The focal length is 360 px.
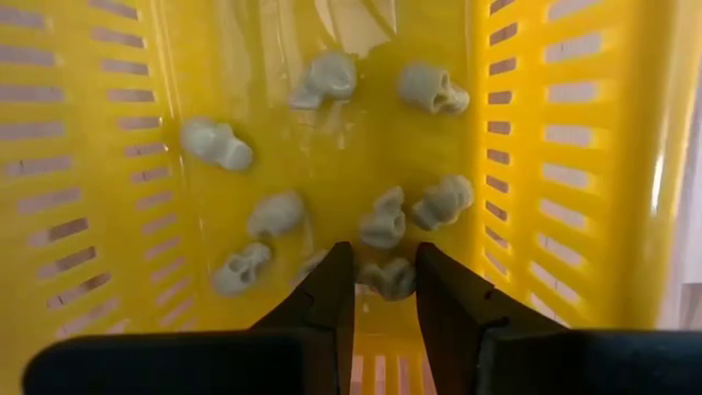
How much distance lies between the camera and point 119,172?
8.4 cm

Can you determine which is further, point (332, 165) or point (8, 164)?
point (332, 165)

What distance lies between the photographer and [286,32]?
95 mm

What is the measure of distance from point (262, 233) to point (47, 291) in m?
0.051

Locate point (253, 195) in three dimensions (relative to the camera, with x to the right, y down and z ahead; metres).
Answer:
(-0.031, 0.000, 0.105)

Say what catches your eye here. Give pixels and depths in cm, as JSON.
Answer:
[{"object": "yellow slotted plastic basket", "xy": [558, 165], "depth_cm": 6.4}, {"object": "pale skull-shaped trinket", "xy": [386, 278], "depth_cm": 10.4}]

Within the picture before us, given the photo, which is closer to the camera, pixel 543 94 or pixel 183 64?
pixel 543 94

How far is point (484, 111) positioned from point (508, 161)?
17 mm

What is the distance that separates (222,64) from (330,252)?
0.060 meters

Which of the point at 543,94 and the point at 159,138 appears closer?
the point at 543,94

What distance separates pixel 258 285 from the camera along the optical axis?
11.1 cm

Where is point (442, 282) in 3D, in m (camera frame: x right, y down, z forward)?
(0.019, 0.019, 0.078)

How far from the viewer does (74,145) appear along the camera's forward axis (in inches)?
2.85

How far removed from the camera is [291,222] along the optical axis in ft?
0.340

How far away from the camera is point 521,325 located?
0.196 feet

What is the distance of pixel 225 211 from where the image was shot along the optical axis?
0.107 metres

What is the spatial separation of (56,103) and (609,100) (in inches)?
3.84

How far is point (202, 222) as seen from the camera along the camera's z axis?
4.25 inches
